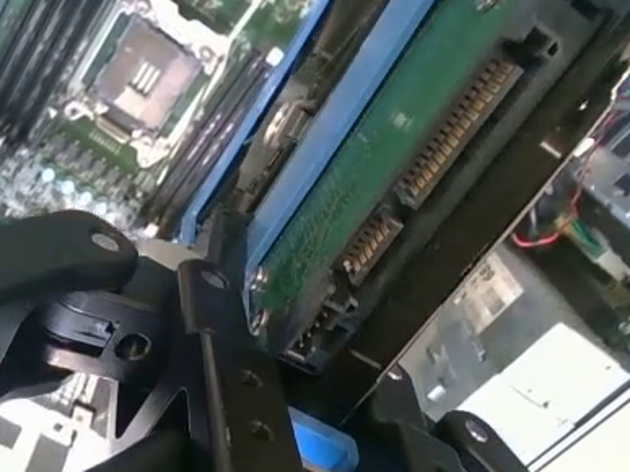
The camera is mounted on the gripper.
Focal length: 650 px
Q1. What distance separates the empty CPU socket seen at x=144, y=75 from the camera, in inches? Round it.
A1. I'd estimate 17 in.

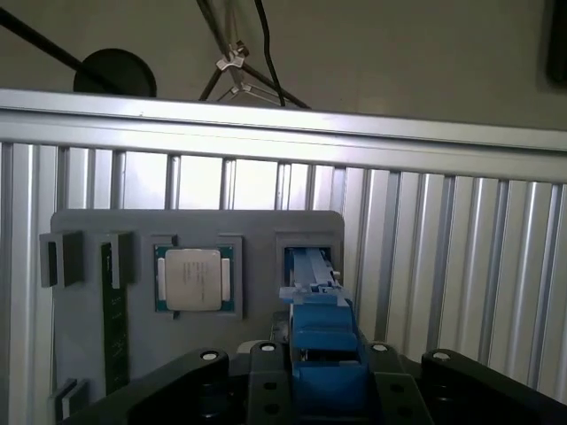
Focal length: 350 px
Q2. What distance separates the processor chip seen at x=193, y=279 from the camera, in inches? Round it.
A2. I'd estimate 9 in.

